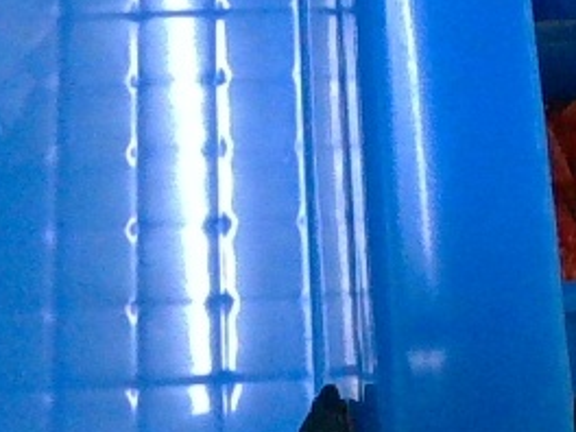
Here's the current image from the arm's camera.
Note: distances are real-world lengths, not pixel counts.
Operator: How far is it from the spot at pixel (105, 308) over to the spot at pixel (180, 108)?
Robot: 2.3 inches.
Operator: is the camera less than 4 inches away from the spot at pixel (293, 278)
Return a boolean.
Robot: False
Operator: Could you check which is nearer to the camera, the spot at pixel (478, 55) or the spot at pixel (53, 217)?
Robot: The spot at pixel (478, 55).
